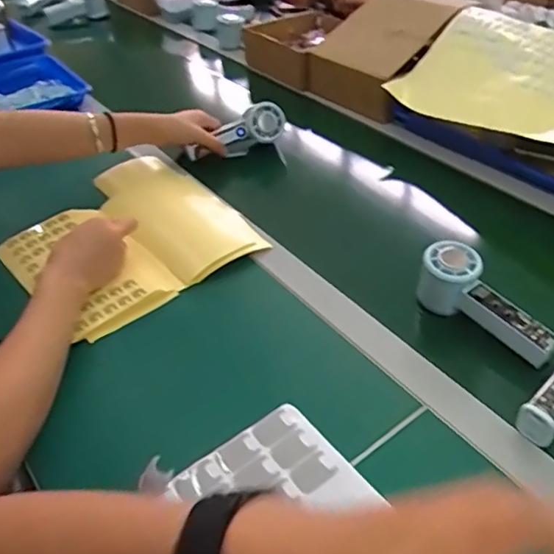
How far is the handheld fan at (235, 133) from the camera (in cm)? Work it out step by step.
Endpoints: (191, 161), (278, 106)
Real span ≈ 15.7 cm
Span in pixels = sqrt((278 - 191)^2 + (161 - 106)^2) = 103 px
Focal length ≈ 570 px
Distance from the camera = focal length * real span / span in pixels = 570 * 15.7 / 103 = 86.9 cm
